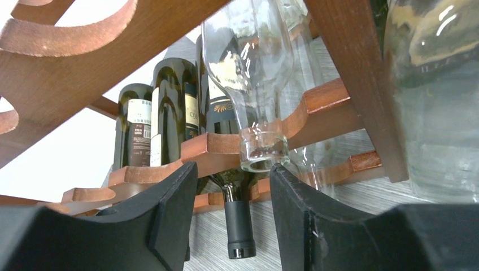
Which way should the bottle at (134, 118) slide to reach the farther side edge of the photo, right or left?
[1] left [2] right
2
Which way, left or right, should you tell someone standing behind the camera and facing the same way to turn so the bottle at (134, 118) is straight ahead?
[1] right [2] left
2
